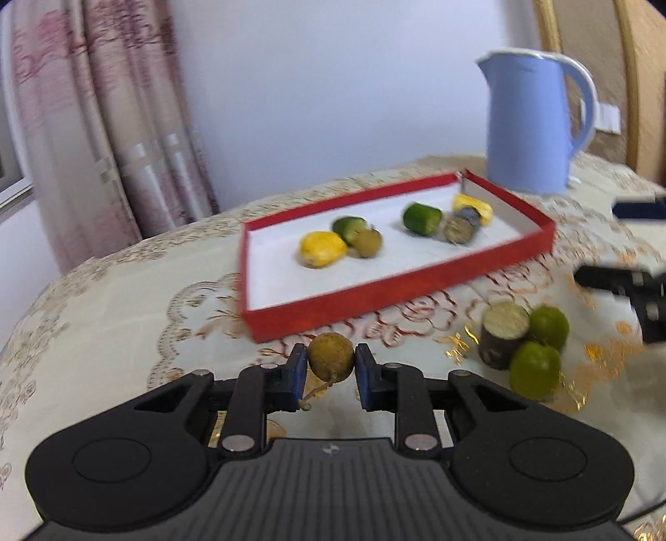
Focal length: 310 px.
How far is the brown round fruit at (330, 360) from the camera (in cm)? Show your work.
Real size: about 2.2 cm
Endpoints: (330, 332), (330, 383)
Size in the image = 383 - 332 = 51 px
Depth = focal length * real size / size in the image = 310 * 2.2 / 51 = 13.4 cm
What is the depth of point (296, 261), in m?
0.335
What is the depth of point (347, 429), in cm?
17.1
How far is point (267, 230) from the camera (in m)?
0.383
